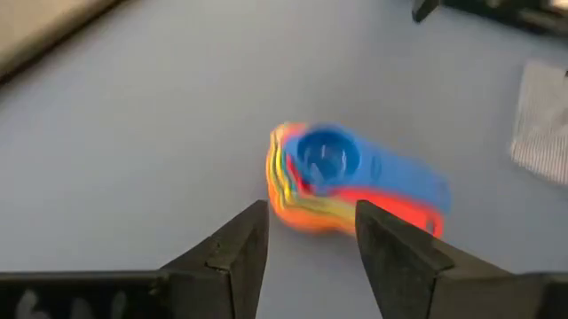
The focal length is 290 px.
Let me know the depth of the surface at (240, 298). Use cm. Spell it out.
Seven centimetres
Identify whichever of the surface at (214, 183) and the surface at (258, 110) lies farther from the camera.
The surface at (258, 110)
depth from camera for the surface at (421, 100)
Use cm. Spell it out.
Thirty-five centimetres
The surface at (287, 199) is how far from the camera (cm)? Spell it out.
Twenty-three centimetres
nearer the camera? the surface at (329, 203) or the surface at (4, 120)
The surface at (329, 203)
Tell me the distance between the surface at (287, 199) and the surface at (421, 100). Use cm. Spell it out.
Twenty-three centimetres
